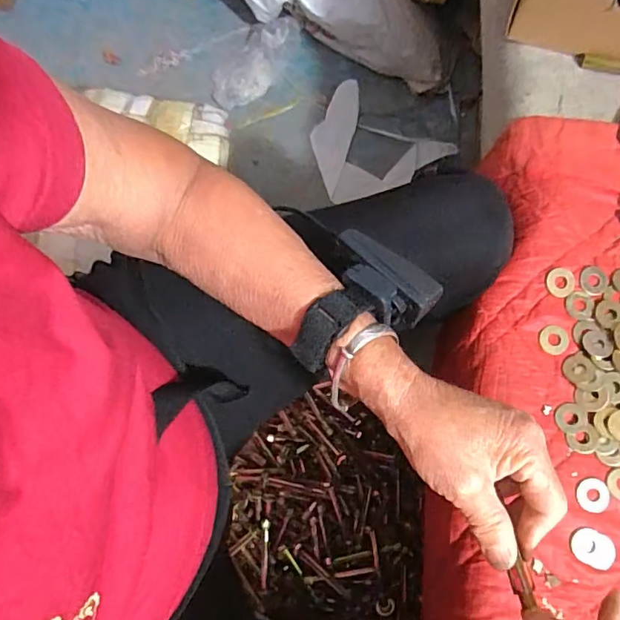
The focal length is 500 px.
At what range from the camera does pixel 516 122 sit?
0.48 meters

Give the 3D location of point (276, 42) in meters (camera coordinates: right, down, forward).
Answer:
(-0.050, -0.499, 1.042)

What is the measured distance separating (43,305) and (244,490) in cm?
57.5

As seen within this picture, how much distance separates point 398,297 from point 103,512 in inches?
7.97

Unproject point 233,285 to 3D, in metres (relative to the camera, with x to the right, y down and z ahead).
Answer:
(-0.044, -0.012, 0.322)

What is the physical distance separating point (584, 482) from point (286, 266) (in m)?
0.28

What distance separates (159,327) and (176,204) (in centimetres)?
14.9

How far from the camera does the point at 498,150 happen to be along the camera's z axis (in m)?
0.48

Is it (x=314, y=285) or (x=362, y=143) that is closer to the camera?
(x=314, y=285)

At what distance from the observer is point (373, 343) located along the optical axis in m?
0.28

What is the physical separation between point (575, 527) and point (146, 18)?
120.9 centimetres

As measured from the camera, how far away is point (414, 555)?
0.69 meters

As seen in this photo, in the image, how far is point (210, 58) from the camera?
1.05m

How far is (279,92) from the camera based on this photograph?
3.429 feet

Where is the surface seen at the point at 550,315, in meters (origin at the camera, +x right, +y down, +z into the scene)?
(0.202, 0.006, 0.394)

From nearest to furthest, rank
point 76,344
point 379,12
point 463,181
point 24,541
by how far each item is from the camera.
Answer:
point 24,541 < point 76,344 < point 463,181 < point 379,12

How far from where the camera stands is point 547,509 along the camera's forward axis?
24.8 centimetres

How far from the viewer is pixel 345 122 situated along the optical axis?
97.0 cm

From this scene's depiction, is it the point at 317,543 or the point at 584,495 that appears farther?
the point at 317,543

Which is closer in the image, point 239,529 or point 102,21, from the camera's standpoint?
point 239,529

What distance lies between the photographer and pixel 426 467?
10.12 inches

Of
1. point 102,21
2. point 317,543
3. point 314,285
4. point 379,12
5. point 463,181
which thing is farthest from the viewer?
point 102,21

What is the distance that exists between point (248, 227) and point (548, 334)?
0.827 feet
